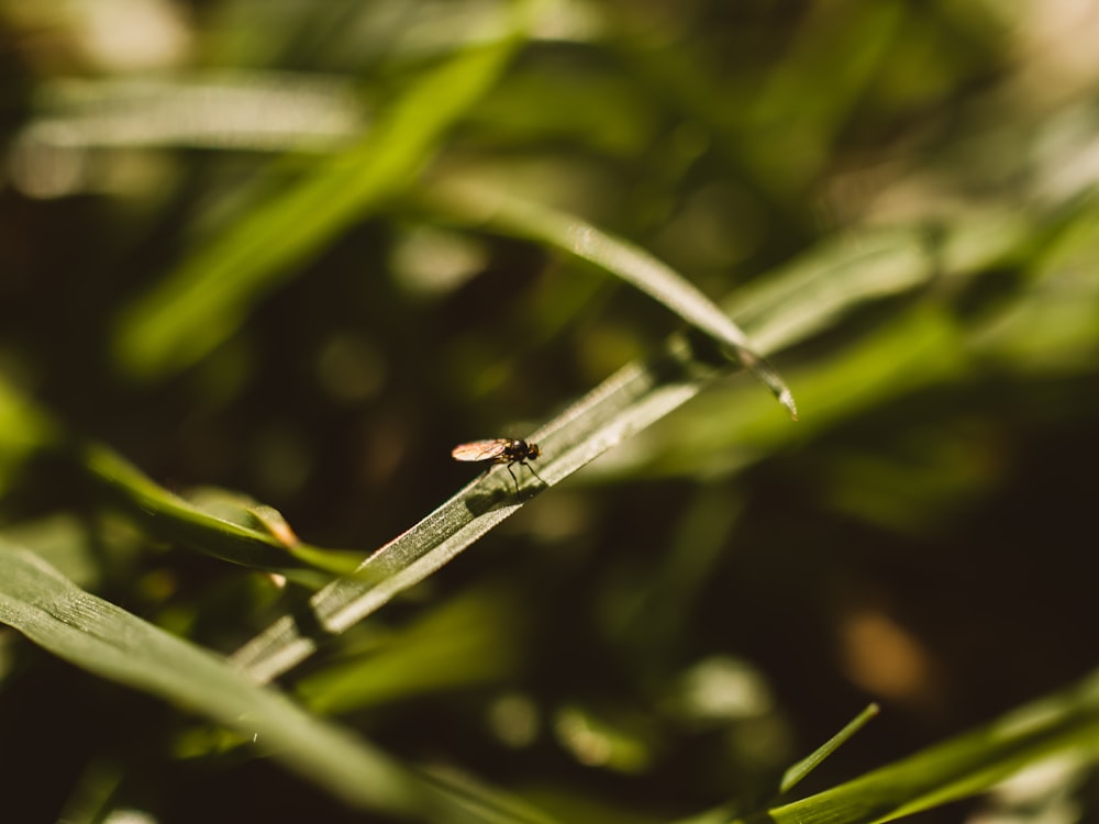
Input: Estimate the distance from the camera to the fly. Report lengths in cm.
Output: I'd say 6.3 centimetres.
